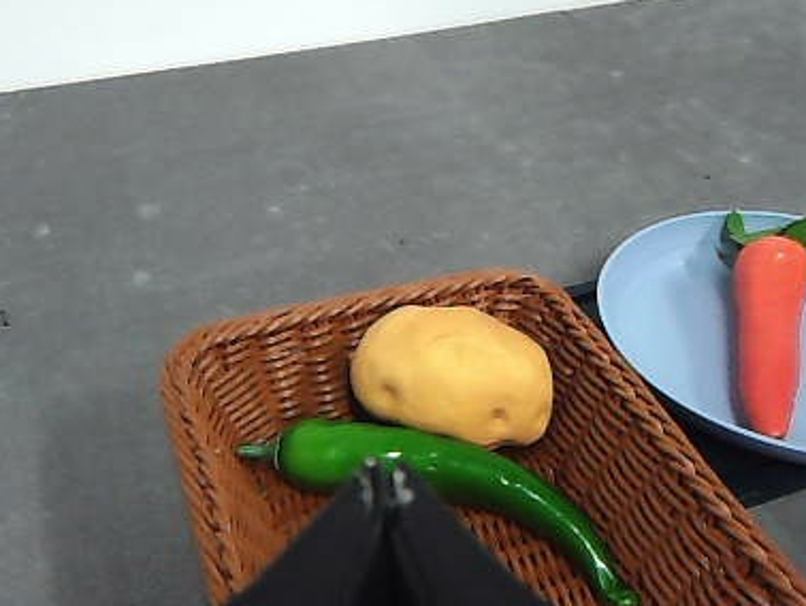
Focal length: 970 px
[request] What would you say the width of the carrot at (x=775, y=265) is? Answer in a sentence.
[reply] To fit around the carrot at (x=775, y=265), the fingers should spread 0.029 metres.
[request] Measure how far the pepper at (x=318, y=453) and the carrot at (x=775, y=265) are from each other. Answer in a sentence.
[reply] The pepper at (x=318, y=453) and the carrot at (x=775, y=265) sit about 0.269 metres from each other.
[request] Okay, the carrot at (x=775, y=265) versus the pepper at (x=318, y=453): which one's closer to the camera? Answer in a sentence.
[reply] The nearer to the camera, of the carrot at (x=775, y=265) and the pepper at (x=318, y=453), is the pepper.
